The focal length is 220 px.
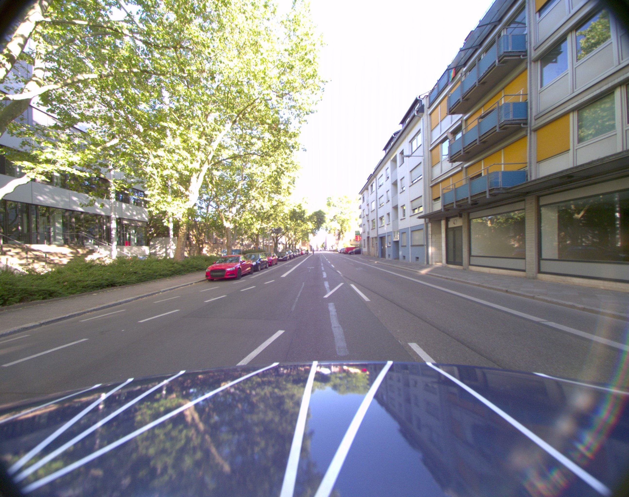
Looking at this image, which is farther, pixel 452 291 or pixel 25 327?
pixel 452 291

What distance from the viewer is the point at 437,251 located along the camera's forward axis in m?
16.8

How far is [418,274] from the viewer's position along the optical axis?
546 inches

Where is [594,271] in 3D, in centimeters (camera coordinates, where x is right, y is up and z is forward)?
(891, -67, 707)

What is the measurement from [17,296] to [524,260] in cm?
1791

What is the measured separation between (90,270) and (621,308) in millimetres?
17920

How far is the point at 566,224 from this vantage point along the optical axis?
1268cm

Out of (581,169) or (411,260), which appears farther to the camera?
(411,260)

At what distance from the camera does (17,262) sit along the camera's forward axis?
11.5m

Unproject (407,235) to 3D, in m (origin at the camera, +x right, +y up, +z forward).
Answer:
(8.98, 1.55, 21.59)

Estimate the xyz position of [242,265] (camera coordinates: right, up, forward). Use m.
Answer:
(-4.44, -0.86, 13.37)

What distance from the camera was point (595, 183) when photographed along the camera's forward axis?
6806 mm

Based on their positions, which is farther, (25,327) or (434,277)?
(434,277)

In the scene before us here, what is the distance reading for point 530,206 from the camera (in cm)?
899

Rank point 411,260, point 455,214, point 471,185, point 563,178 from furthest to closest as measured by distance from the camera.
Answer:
point 411,260
point 455,214
point 471,185
point 563,178

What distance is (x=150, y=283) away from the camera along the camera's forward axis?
11.4 meters

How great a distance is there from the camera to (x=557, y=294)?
7.04 meters

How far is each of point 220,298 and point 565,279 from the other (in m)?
12.5

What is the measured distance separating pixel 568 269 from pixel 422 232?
436 inches

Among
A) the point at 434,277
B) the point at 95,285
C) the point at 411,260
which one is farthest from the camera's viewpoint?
the point at 411,260

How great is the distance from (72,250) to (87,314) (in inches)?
541

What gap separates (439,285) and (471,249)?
4761 millimetres

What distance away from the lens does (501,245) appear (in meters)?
12.8
